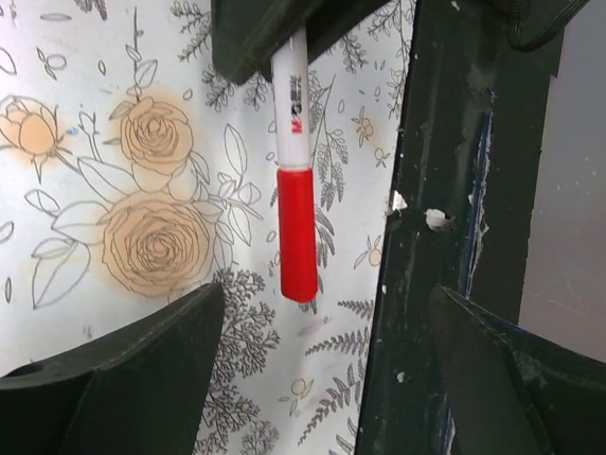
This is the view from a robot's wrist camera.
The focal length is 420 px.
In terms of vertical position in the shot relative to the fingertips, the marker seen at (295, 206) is further up.
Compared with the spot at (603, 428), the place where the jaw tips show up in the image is higher.
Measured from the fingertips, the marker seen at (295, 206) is 4.0 cm away.
